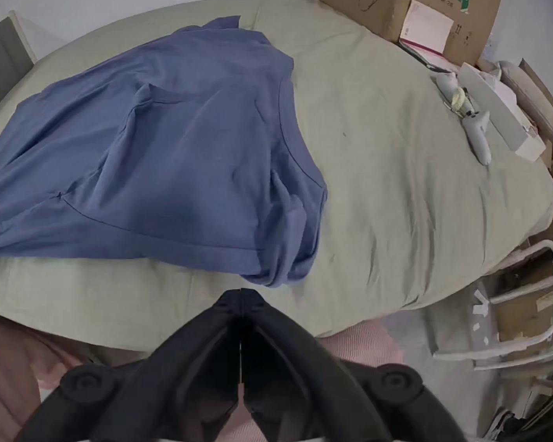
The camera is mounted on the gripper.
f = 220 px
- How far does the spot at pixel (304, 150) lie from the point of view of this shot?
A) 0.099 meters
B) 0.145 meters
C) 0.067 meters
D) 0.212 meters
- D
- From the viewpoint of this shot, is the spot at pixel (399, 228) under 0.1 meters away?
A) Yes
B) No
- B
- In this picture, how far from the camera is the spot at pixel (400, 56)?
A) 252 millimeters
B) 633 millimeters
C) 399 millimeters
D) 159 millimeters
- C
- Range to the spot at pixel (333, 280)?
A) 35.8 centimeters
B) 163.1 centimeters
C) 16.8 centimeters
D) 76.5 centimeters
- C
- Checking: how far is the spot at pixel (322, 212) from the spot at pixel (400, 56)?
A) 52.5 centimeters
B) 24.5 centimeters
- A
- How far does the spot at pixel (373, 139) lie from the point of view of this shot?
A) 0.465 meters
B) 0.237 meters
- B
